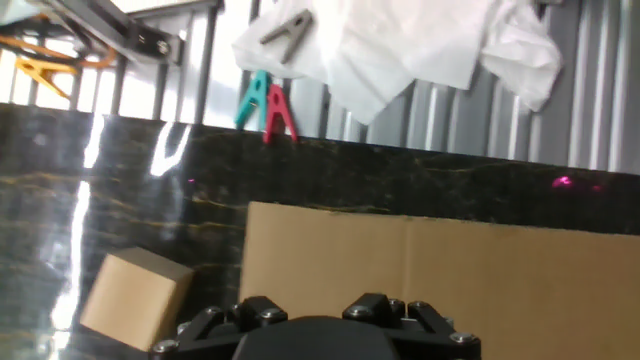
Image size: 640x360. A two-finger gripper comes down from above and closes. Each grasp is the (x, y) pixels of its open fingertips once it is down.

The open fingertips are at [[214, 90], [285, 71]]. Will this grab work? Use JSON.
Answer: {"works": false, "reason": "slips"}

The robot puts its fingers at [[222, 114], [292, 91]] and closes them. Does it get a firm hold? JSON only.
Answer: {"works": true}

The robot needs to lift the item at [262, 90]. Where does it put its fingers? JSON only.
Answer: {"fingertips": [[215, 119], [302, 96]]}

